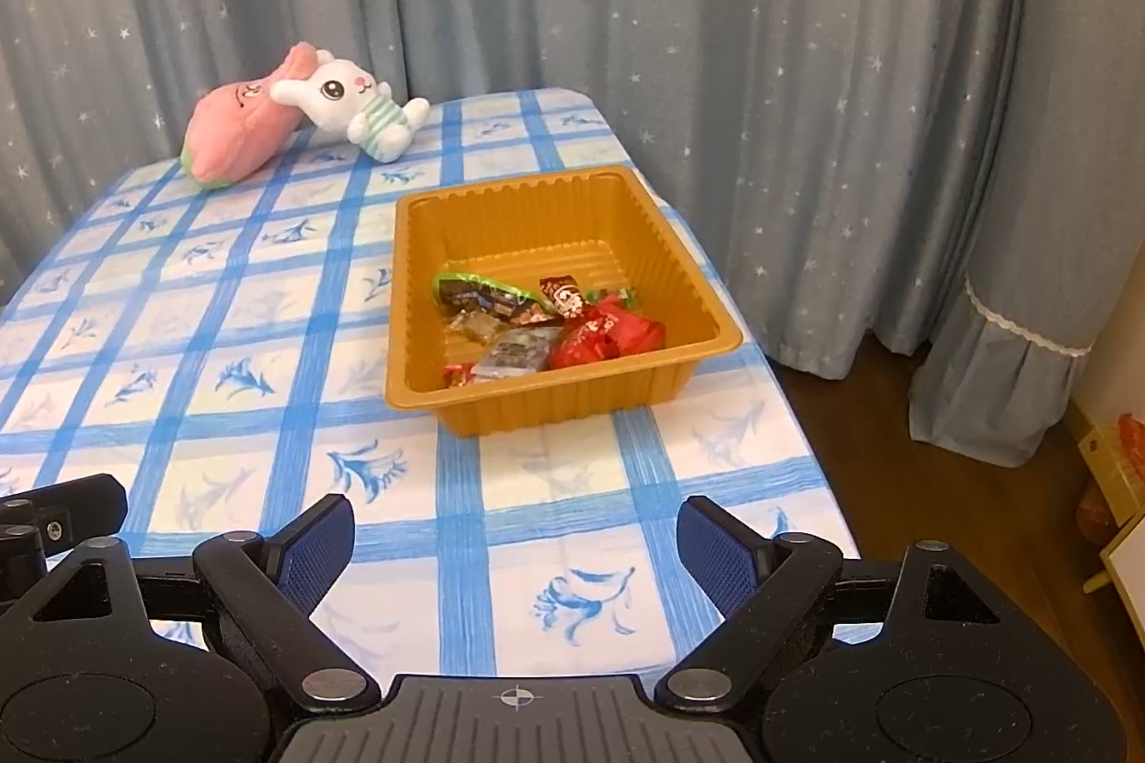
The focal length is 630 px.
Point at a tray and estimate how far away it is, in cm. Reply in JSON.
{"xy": [589, 224], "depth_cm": 57.4}
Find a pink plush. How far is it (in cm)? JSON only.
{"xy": [237, 131], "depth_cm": 71.7}
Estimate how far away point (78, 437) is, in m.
0.444
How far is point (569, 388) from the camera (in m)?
0.381
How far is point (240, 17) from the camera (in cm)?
88.2
